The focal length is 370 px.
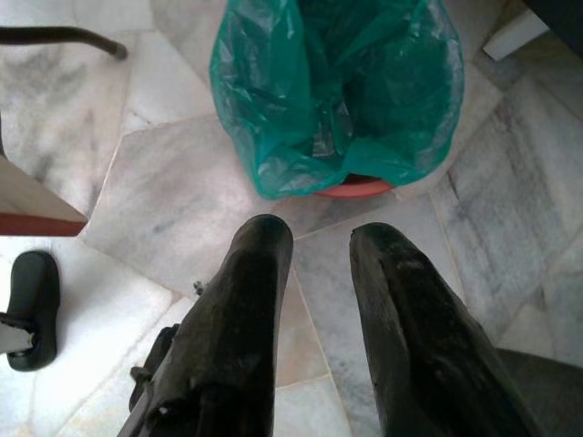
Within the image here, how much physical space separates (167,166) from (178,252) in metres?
0.151

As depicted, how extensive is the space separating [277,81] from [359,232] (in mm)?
322

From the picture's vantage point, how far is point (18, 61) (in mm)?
616

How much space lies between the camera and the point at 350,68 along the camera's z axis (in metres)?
0.534

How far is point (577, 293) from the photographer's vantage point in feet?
2.325

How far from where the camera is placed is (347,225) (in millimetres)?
660

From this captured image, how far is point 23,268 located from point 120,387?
255 millimetres

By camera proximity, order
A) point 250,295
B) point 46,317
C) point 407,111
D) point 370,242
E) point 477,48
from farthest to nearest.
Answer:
point 477,48, point 46,317, point 407,111, point 370,242, point 250,295

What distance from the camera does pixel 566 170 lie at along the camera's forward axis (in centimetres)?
70.5

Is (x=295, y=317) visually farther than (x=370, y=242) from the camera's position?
Yes

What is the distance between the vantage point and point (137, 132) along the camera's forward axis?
632 mm

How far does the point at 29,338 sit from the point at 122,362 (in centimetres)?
14.5

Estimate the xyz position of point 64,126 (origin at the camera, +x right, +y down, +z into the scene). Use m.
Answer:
(-0.385, -0.152, 0.622)

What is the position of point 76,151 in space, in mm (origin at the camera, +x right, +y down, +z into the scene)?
(-365, -109, 623)

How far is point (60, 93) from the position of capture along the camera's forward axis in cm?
62.3

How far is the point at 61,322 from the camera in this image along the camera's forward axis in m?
0.615

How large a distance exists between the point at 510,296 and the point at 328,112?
0.488 meters

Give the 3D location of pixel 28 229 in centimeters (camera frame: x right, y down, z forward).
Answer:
(-20.2, 1.1, 28.2)

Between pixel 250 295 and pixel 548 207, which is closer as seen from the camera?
pixel 250 295

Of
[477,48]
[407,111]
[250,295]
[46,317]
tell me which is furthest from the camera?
[477,48]

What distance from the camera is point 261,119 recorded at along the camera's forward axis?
386 millimetres

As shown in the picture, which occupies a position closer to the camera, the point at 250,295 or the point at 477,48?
the point at 250,295

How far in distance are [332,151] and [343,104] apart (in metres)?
0.085
